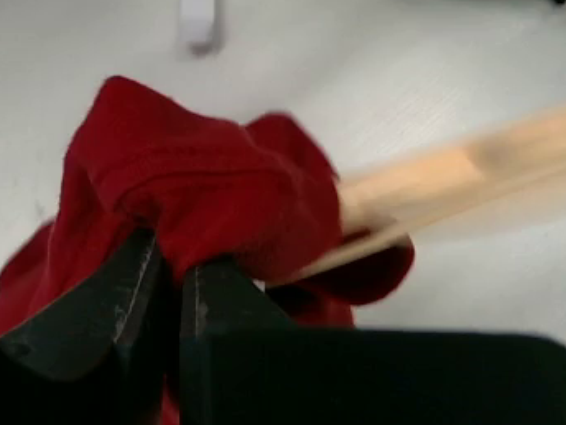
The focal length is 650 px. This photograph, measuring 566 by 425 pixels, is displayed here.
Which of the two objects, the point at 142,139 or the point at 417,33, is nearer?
the point at 142,139

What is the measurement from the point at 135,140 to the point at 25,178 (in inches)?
17.59

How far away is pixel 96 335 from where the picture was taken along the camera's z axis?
0.250 ft

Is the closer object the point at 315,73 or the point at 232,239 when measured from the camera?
the point at 232,239

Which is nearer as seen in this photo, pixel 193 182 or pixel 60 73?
pixel 193 182

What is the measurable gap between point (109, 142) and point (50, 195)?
432 mm

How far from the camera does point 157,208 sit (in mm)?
117

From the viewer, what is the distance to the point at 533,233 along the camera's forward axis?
53.0cm

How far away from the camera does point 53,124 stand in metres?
0.533

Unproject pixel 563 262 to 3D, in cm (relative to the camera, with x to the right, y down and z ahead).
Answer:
(21.3, 3.7, 52.7)

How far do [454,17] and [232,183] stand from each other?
0.489 m

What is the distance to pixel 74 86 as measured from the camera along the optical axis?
538 millimetres

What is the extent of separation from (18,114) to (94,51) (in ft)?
0.283

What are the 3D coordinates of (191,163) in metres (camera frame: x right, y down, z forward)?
(-0.017, -0.009, 0.117)

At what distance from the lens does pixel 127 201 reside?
4.63 inches

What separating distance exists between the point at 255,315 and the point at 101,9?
0.526m

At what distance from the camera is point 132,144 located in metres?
0.121

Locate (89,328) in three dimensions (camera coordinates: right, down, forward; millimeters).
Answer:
(-24, 14, 79)

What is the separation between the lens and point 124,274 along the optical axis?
0.325 feet

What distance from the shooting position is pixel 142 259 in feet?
0.347
